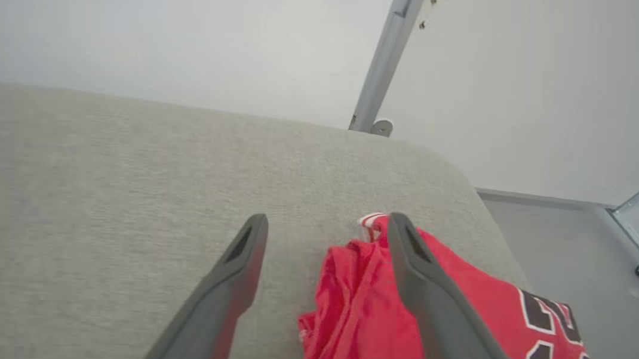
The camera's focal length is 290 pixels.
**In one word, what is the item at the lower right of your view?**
Jersey

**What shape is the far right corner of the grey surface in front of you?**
It is rounded, curving smoothly rather than coming to a sharp point.

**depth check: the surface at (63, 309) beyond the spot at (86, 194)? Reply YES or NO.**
NO

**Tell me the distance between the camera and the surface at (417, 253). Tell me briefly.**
Looks like 9 cm.

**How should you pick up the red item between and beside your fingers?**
Pinch a raised fold gently between your fingers and lift slowly so it doesn't slip or snag.

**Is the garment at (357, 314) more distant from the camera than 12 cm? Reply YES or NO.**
YES

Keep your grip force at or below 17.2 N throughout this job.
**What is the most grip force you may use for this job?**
You may use at most 17.2 N of grip force.

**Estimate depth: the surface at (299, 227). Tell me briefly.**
Around 25 cm.

